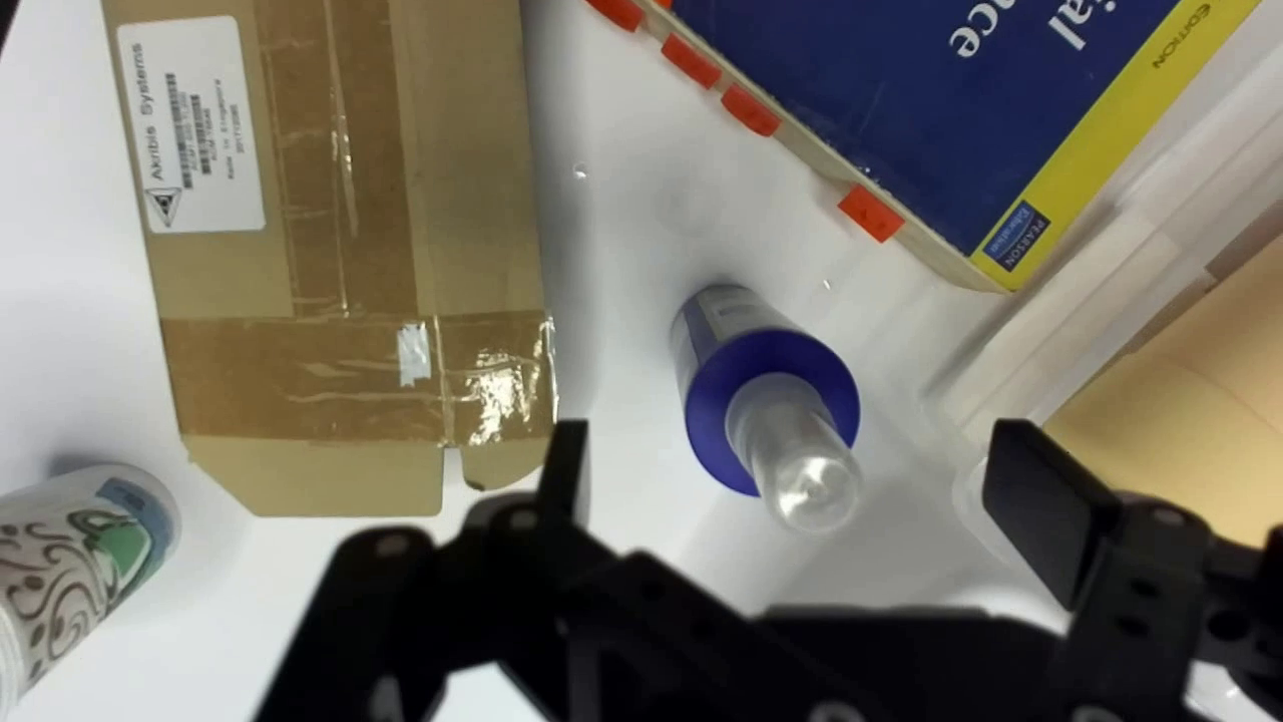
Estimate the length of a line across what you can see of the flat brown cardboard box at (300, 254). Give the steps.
True span ~ 15.2 cm
Opposite edges: (150, 268), (534, 233)
Span in pixels = sqrt((534 - 150)**2 + (268 - 233)**2) = 386 px
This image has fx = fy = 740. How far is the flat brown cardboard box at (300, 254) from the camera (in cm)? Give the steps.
Depth = focal length * true span / span in pixels = 740 * 15.2 / 386 = 29.1 cm
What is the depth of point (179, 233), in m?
0.282
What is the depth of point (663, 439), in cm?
35.8
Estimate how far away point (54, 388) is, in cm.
34.2
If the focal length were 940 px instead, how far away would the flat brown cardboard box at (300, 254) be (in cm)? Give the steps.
Depth = focal length * true span / span in pixels = 940 * 15.2 / 386 = 37.0 cm
